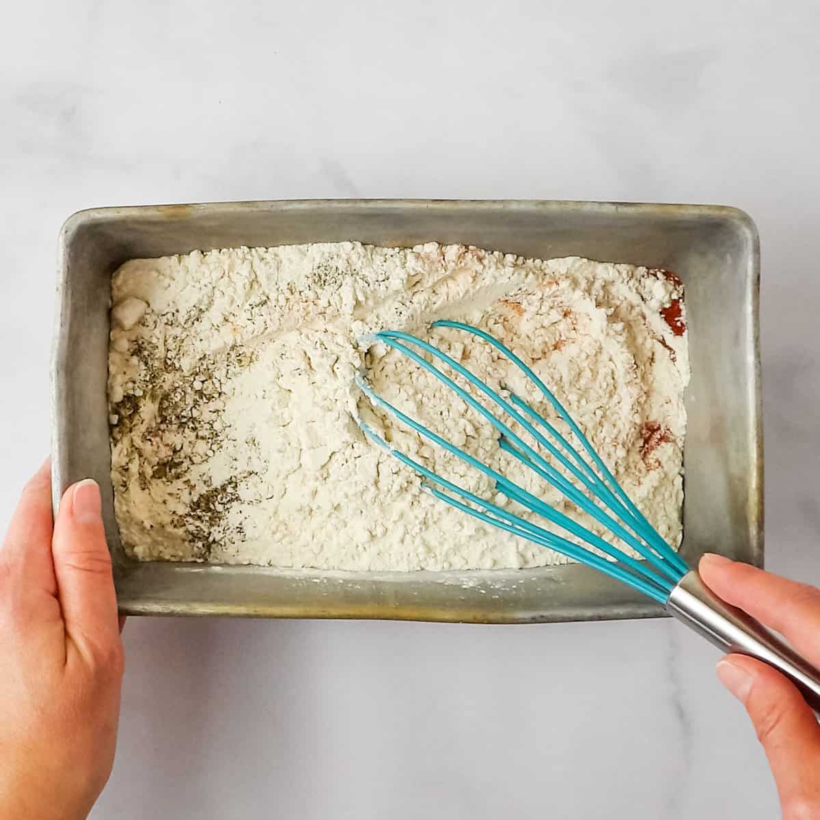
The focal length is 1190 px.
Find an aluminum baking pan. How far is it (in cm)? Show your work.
Position in the image: (484, 225)
Endpoints: (57, 397), (755, 387)
Size in pixels = √((755 - 57)² + (397 - 387)²) = 698 px
Real size ≈ 23.0 cm
Distance = focal length · real size / size in pixels = 1190 · 23.0 / 698 = 39.2 cm
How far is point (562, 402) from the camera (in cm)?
40.1
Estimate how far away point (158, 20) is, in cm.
44.5
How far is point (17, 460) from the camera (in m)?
0.432
